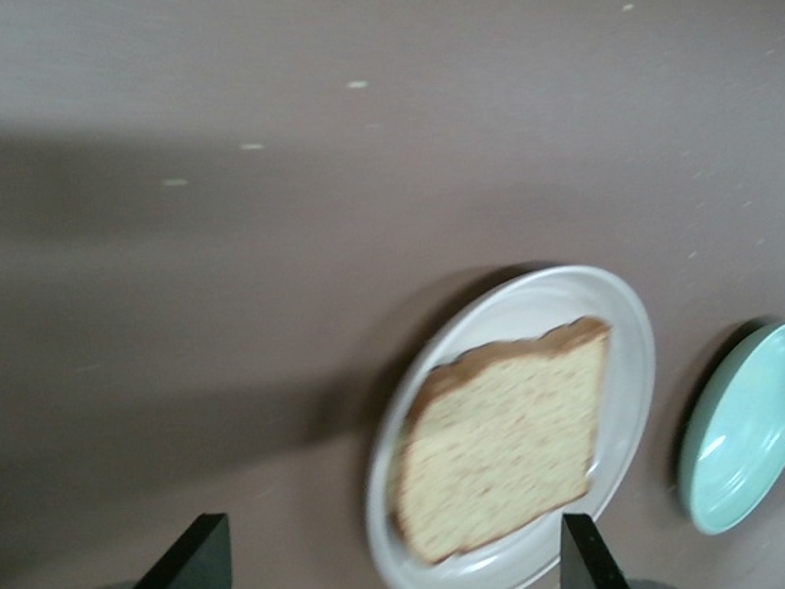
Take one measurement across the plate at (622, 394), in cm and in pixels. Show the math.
True span ≈ 20.7 cm
Edges: (385, 581), (631, 289)
Span in pixels = √((631 − 385)² + (581 − 289)²) = 382 px
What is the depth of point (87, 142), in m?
0.171
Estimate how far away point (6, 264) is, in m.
0.168
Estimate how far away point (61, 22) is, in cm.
16.0
